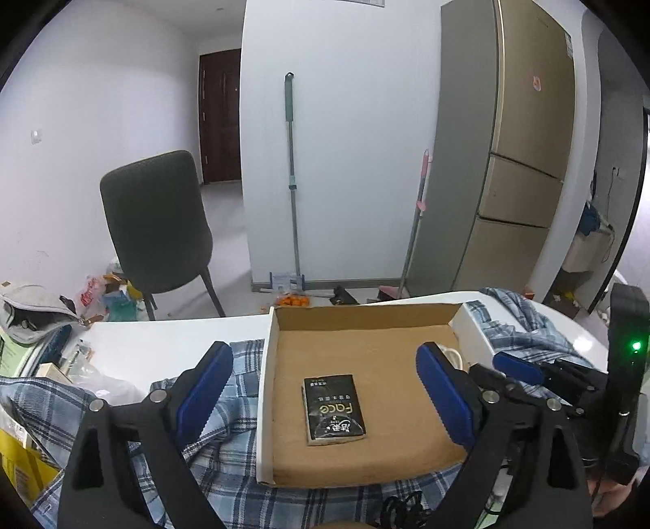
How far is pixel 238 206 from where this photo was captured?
2.709 metres

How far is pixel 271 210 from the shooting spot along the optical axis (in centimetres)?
122.0

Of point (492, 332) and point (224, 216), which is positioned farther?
point (224, 216)

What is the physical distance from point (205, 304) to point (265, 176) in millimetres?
837

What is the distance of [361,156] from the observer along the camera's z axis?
1098 mm

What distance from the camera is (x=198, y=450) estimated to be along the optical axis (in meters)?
0.149

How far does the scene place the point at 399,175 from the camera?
1.168m

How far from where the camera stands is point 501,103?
21.00 inches

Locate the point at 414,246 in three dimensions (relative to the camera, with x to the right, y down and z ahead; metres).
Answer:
(0.535, -0.168, 1.410)

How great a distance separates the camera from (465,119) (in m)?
0.757

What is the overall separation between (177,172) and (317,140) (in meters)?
0.652

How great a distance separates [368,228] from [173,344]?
3.922 feet

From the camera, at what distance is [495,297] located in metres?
0.378

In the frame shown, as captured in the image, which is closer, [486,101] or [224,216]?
[486,101]

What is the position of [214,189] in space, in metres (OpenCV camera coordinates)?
(-1.642, -1.272, 3.302)

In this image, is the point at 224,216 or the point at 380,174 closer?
the point at 380,174

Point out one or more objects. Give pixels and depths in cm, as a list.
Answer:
- black tissue pack [333,409]: 19.6 cm
- white table [162,338]: 27.3 cm

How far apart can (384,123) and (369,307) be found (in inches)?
42.33
